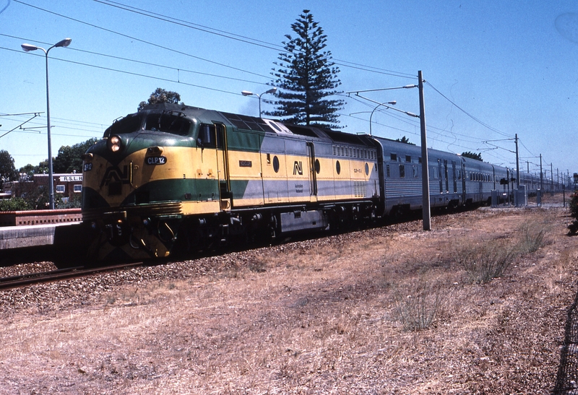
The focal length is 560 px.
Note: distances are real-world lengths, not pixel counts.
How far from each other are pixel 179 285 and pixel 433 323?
6.63 metres

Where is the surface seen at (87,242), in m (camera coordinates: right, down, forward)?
(-6.10, 1.36, 16.95)

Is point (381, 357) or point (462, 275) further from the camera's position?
point (462, 275)

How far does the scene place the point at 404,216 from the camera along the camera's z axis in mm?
33375

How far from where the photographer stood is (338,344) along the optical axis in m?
6.87

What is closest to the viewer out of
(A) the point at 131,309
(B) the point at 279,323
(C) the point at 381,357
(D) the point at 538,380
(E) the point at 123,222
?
(D) the point at 538,380

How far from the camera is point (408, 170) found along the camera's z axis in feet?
103

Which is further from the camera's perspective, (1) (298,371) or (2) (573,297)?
(2) (573,297)

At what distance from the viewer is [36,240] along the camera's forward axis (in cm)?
1509

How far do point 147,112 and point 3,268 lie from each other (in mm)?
5587

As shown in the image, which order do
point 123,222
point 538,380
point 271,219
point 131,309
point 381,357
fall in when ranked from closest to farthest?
point 538,380 → point 381,357 → point 131,309 → point 123,222 → point 271,219

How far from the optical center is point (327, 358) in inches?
248

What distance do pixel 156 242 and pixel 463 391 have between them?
11162mm

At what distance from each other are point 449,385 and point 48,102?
28.2 m

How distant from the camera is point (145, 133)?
588 inches

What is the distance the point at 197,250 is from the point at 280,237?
405 cm

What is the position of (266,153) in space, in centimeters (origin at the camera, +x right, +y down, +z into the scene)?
(-76, -147, 1866)

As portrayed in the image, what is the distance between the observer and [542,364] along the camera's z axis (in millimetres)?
5516

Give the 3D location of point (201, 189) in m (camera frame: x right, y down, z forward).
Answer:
(-2.41, -0.22, 15.46)

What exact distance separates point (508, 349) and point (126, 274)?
9.80 meters

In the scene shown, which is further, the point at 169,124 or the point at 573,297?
the point at 169,124

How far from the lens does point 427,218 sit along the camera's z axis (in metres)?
25.0

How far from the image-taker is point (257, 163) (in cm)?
1808
